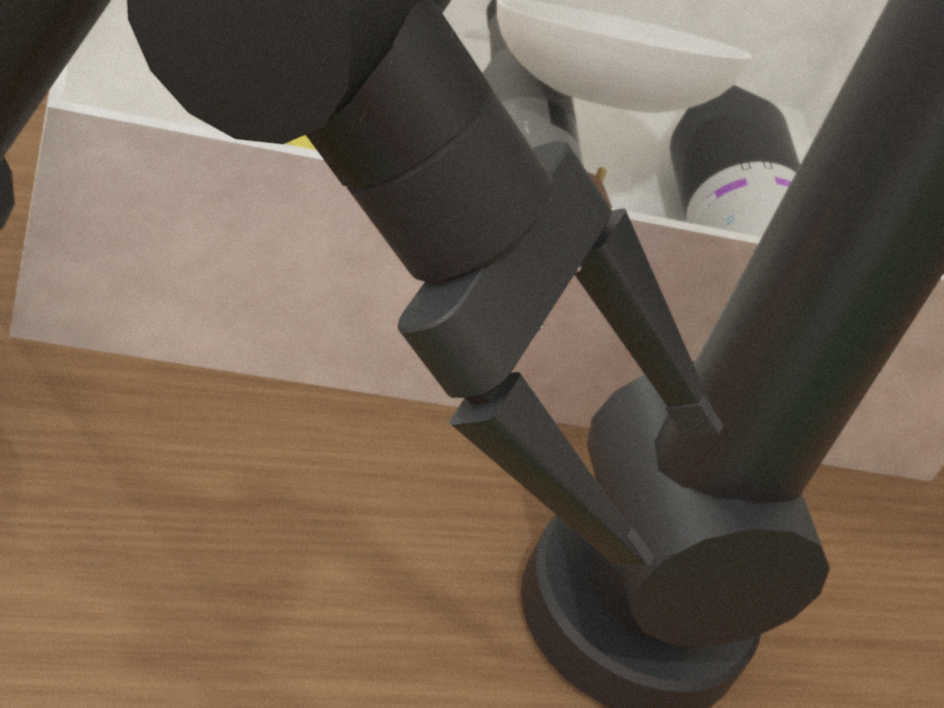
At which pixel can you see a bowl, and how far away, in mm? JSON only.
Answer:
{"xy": [617, 59], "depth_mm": 1038}

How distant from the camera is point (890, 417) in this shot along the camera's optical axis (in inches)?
42.43

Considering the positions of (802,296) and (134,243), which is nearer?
(802,296)

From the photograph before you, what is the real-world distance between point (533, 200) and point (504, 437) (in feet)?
0.288

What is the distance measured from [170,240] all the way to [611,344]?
26.8 cm

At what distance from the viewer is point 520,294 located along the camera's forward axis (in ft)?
2.069

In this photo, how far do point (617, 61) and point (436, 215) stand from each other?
1.524ft

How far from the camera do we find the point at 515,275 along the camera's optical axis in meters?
0.630

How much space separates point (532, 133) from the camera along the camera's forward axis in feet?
3.614

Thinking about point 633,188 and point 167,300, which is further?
point 633,188

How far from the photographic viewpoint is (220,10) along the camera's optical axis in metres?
0.558

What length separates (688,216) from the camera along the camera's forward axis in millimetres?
1188

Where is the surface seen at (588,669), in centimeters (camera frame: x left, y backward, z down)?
(-6.2, -90.2, 16.8)

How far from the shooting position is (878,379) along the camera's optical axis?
105.1cm

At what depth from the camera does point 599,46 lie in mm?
1036

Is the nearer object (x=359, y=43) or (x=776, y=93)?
(x=359, y=43)

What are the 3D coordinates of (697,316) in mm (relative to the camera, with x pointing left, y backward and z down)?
(-133, -999, -22)

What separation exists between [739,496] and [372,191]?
1.007 feet
